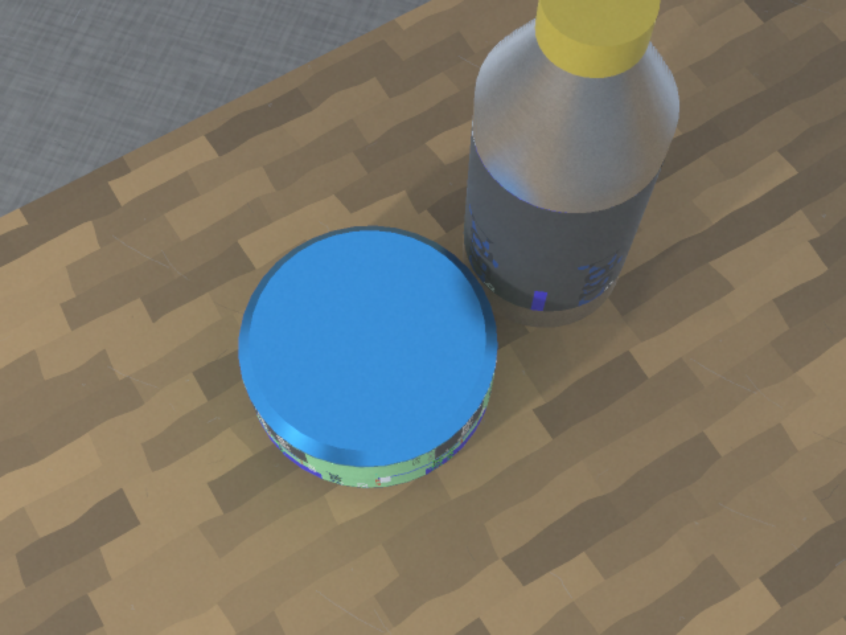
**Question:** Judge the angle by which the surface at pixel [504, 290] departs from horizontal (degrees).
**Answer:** 90

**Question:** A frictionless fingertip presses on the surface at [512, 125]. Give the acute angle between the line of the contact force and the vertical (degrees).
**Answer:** 61

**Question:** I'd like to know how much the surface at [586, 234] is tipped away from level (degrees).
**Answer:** 90

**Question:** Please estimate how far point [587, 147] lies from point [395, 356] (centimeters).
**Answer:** 10

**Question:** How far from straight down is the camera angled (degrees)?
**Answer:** 23

